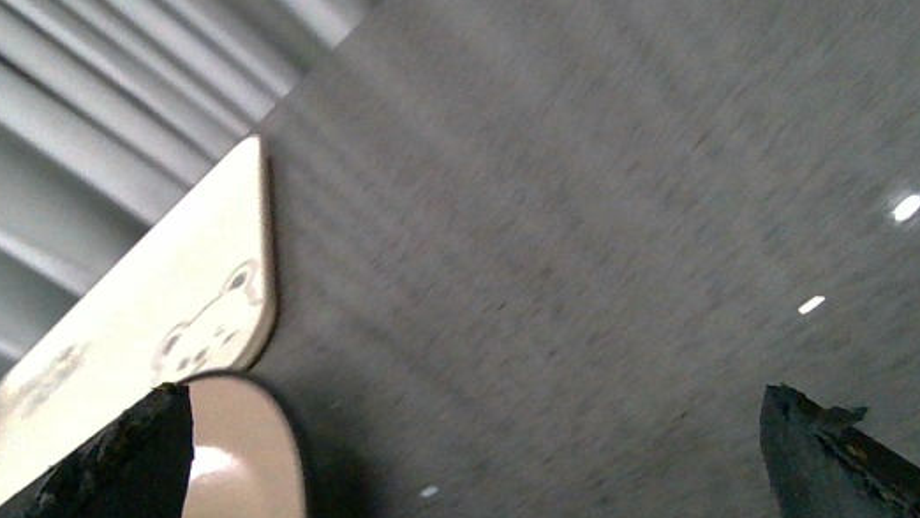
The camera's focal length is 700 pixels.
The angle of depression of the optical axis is 35°.
